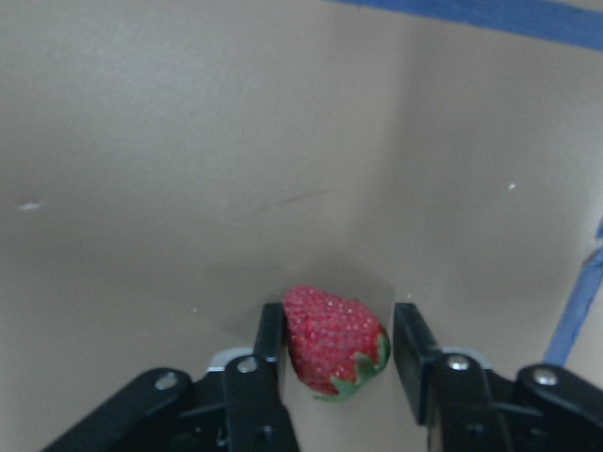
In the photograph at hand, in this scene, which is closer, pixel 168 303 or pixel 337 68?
pixel 337 68

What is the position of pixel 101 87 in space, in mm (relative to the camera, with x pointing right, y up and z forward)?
(-58, 38, 122)

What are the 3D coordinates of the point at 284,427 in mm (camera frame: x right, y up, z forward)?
(-5, -38, 82)

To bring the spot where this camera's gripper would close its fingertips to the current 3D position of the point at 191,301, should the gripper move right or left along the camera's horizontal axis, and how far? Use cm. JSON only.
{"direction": "left", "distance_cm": 5.1}

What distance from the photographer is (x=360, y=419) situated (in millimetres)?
173

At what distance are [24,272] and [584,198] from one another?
0.604 feet

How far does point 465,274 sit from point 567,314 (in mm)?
45

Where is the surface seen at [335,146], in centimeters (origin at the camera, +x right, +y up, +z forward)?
(0.8, 2.4, 13.3)

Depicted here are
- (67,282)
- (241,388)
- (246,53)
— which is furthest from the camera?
(67,282)

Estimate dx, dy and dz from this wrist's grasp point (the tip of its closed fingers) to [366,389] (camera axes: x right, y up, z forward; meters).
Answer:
(0.011, -0.024, 0.009)

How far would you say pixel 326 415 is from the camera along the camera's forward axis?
17.1cm

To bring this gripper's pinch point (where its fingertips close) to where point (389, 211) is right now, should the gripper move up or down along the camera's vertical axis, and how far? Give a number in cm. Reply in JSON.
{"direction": "up", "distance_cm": 4.3}

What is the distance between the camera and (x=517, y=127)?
13.5 cm

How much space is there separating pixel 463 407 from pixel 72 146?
122mm

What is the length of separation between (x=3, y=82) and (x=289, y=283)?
10.1 centimetres

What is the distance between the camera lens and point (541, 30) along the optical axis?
4.93 inches

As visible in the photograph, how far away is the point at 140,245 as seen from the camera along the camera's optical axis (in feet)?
0.458

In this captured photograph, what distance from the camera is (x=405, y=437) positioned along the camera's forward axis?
0.178 metres

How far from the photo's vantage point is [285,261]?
0.478ft

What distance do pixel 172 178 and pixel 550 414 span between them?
115mm

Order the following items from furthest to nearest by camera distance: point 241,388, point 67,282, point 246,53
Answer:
point 67,282
point 246,53
point 241,388

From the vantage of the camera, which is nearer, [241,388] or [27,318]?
[241,388]

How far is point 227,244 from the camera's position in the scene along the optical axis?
14.2 centimetres

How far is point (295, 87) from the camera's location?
12.6cm

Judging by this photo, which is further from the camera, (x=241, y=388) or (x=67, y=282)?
(x=67, y=282)

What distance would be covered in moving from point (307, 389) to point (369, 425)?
3.1cm

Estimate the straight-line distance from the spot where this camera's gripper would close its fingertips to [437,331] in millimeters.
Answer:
36
